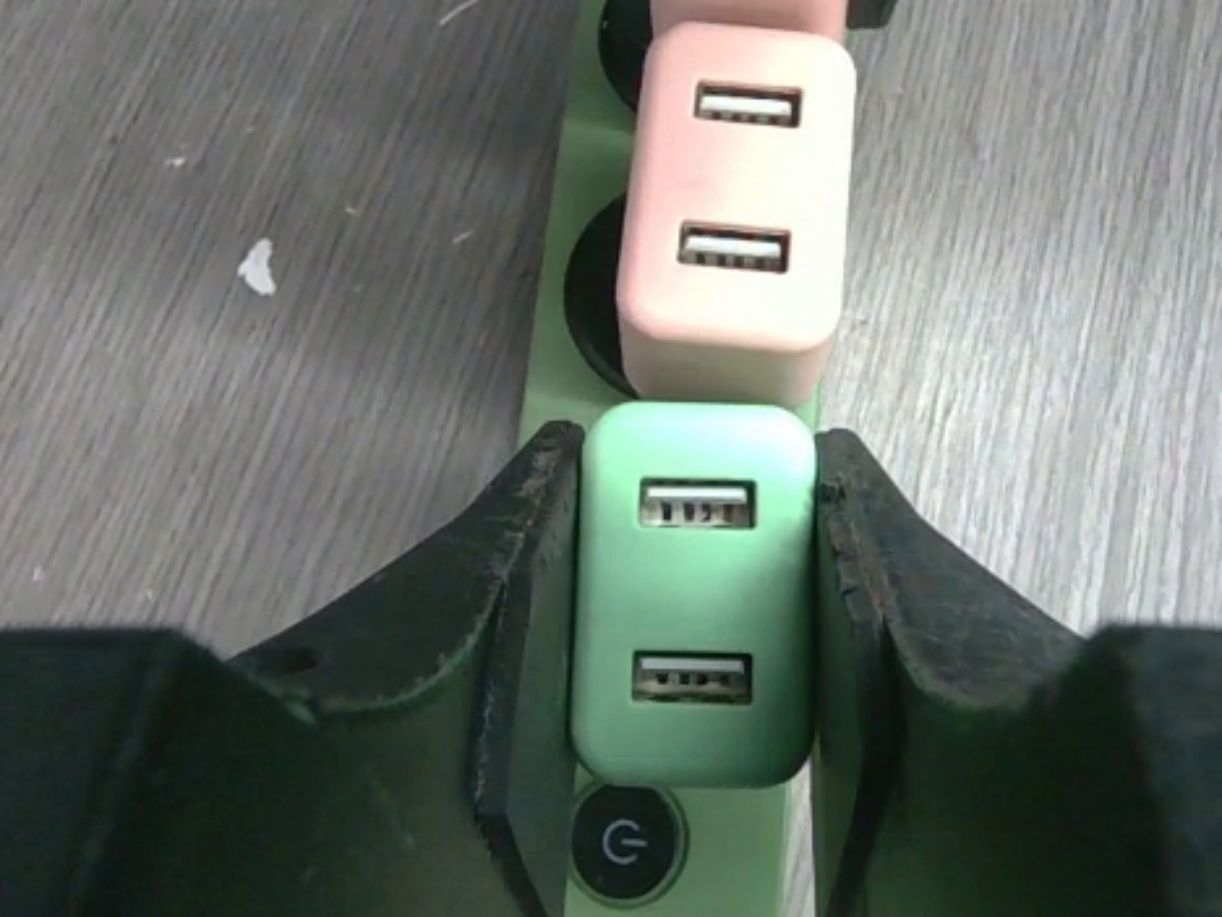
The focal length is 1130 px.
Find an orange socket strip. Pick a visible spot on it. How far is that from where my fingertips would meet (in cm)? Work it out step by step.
Where the fingertips would meet: pixel (688, 461), depth ≈ 14.9 cm
Orange socket strip: pixel (742, 163), depth ≈ 12.9 cm
Forward = object depth - fingertip depth = 12.9 - 14.9 = -2.0 cm
Right of the fingertips ≈ 0.7 cm
Down from the fingertips ≈ -3.6 cm
Straight-line distance = √(forward² + right² + down²) = √((-2.0)² + 0.7² + (-3.6)²) = 4.2 cm
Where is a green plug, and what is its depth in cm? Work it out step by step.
Position in the image: (695, 502)
Opposite edges: (691, 787), (695, 403)
Size in pixels = √((695 - 691)² + (787 - 403)²) = 384 px
Actual size ≈ 3.9 cm
Depth = focal length · actual size / size in pixels = 1130 · 3.9 / 384 = 11.5 cm
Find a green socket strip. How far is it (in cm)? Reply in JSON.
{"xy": [719, 816], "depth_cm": 14.8}
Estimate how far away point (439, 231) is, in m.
0.212
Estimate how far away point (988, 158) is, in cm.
22.6
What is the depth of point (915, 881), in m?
0.066
